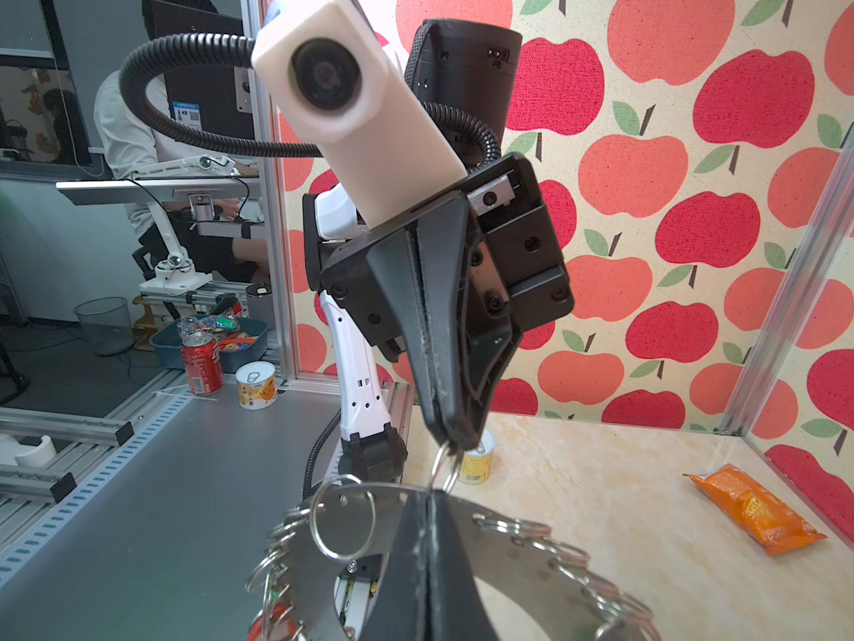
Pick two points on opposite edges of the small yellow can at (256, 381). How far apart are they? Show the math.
True size ≈ 9.2 cm
Edges: (253, 362), (261, 408)
Apparent size = sqrt((261 - 253)^2 + (408 - 362)^2) = 47 px
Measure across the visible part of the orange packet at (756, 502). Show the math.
True size ≈ 7.4 cm
Edges: (739, 526), (767, 490)
Apparent size = sqrt((767 - 739)^2 + (526 - 490)^2) = 46 px
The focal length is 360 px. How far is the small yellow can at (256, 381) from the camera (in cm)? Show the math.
Distance = focal length * true size / apparent size = 360 * 9.2 / 47 = 70.5 cm
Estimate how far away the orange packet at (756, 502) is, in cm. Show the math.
Distance = focal length * true size / apparent size = 360 * 7.4 / 46 = 57.9 cm
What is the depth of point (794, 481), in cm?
68.2
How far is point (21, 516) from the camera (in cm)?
51.6
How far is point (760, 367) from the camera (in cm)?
74.8
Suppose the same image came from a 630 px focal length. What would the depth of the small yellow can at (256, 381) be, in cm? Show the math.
Distance = focal length * true size / apparent size = 630 * 9.2 / 47 = 123.3 cm
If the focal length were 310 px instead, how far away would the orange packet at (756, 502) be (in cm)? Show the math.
Distance = focal length * true size / apparent size = 310 * 7.4 / 46 = 49.9 cm
